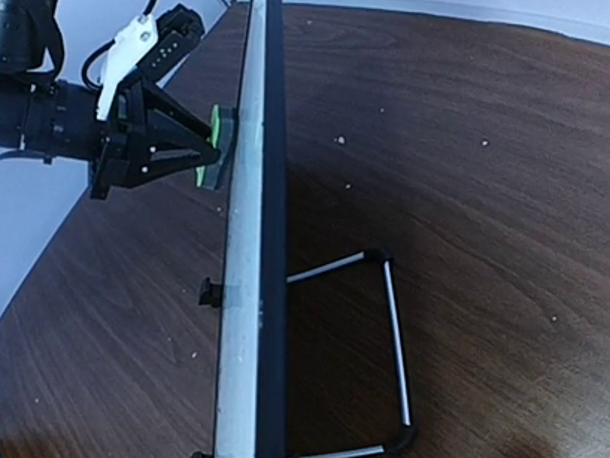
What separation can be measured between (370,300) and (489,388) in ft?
0.376

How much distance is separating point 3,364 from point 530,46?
2.418 feet

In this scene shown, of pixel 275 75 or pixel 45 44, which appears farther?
pixel 45 44

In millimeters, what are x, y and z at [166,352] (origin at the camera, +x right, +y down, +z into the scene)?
(-130, 118, 457)

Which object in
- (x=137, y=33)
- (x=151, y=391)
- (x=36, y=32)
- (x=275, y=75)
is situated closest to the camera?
(x=275, y=75)

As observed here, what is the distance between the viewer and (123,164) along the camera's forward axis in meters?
0.343

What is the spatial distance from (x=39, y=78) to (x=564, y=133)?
0.395 meters

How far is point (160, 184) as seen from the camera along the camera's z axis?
59.3 centimetres

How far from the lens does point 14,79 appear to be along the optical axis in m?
0.300

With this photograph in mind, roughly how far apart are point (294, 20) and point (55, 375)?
0.531m

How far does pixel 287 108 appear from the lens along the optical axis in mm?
537

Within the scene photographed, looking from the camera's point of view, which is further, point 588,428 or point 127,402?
point 127,402

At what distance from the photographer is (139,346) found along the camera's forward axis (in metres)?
0.478

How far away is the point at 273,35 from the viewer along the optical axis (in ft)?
0.533

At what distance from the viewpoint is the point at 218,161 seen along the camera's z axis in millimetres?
409

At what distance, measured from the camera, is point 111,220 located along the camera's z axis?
614 millimetres

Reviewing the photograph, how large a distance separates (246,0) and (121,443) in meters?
0.639

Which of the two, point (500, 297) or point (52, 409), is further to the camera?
point (52, 409)

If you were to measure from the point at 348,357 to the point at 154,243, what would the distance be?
27.7 centimetres

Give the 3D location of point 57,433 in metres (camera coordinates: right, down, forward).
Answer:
(-0.267, 0.228, 0.478)

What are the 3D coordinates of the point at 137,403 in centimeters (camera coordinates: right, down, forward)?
(-15.6, 16.7, 44.3)

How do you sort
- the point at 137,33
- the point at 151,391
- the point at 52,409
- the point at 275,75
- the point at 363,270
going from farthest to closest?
the point at 52,409
the point at 151,391
the point at 363,270
the point at 137,33
the point at 275,75

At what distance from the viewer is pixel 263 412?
0.092m
